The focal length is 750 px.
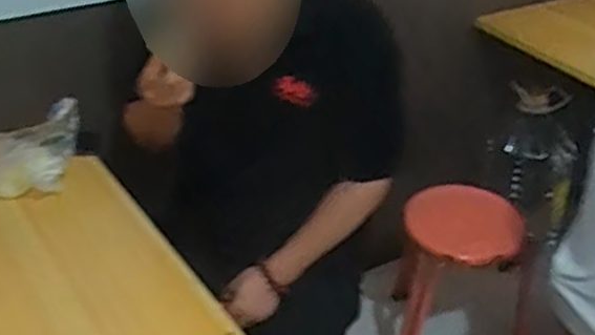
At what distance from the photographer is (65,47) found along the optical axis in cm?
142.3

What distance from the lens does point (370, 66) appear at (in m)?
1.37

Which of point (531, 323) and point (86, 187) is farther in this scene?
point (531, 323)

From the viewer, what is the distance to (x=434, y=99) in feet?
6.62

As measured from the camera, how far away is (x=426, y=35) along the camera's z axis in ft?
6.31

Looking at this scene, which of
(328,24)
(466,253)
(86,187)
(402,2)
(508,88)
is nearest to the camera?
(328,24)

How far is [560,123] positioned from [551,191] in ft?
0.64

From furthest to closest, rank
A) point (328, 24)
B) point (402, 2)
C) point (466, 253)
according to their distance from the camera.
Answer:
1. point (402, 2)
2. point (466, 253)
3. point (328, 24)

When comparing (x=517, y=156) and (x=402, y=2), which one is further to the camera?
(x=517, y=156)

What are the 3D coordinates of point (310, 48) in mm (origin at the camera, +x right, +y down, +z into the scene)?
(20, -200, 1280)

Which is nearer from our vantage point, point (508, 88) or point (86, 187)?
point (86, 187)

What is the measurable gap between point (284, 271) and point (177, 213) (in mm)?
327

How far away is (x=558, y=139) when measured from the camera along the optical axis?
2.11m

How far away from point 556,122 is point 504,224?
0.53 m

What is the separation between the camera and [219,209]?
156.0cm

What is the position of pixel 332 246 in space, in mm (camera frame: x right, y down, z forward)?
(62, 142, 1348)

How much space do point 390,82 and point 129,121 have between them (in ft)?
1.61

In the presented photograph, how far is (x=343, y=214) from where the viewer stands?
4.349 ft

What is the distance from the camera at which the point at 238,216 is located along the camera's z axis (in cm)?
158.4

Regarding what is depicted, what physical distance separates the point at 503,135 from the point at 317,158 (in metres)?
0.79

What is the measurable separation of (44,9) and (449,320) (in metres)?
1.35

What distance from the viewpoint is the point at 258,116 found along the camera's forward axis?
54.33 inches

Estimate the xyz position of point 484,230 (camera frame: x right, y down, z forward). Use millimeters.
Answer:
(415, 141, 1683)
